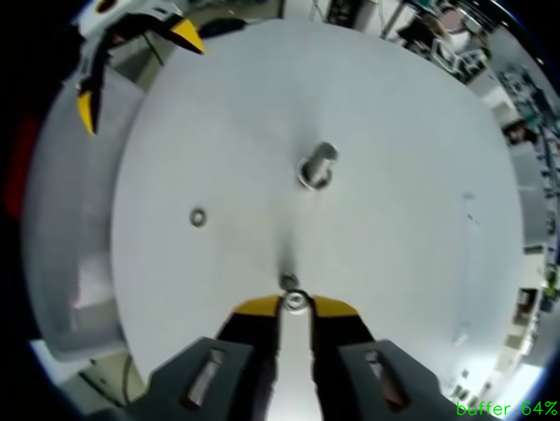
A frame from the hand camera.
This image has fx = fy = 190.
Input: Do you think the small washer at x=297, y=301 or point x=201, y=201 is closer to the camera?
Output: the small washer at x=297, y=301
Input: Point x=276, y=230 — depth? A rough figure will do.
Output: approximately 20 centimetres
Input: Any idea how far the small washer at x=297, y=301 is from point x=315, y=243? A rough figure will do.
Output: approximately 9 centimetres
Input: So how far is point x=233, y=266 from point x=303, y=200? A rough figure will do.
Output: approximately 10 centimetres
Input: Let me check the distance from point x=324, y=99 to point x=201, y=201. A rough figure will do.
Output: approximately 22 centimetres
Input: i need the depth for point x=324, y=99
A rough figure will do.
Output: approximately 23 centimetres
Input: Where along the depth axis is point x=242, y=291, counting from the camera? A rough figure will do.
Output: approximately 19 centimetres
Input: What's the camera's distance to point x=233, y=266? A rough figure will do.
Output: approximately 19 centimetres
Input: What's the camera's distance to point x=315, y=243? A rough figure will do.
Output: approximately 20 centimetres
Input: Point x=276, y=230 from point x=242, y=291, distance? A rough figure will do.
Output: approximately 8 centimetres
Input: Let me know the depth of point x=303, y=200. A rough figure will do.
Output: approximately 21 centimetres
